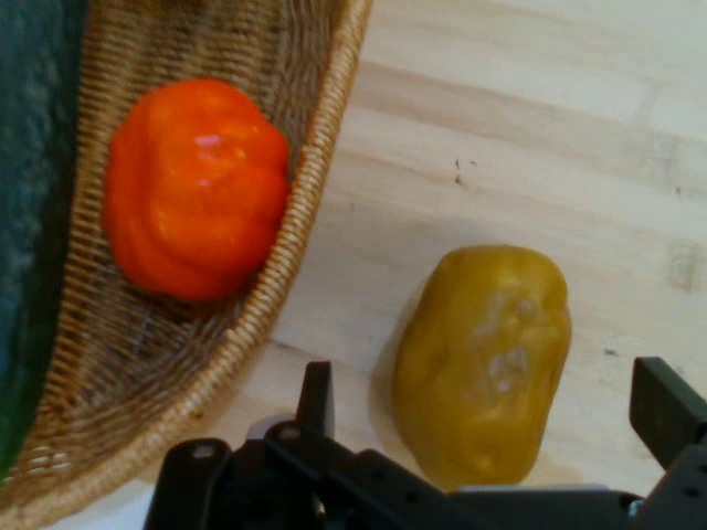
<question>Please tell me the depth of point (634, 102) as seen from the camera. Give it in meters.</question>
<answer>0.308 m.</answer>
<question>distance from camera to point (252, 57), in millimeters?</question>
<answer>318 mm.</answer>
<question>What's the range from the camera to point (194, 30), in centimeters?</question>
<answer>32.3 cm.</answer>
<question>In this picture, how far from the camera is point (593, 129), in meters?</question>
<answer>0.305 m.</answer>
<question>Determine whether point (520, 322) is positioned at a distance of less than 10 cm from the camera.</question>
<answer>Nope.</answer>
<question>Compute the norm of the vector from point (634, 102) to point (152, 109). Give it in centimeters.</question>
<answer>21.2 cm.</answer>
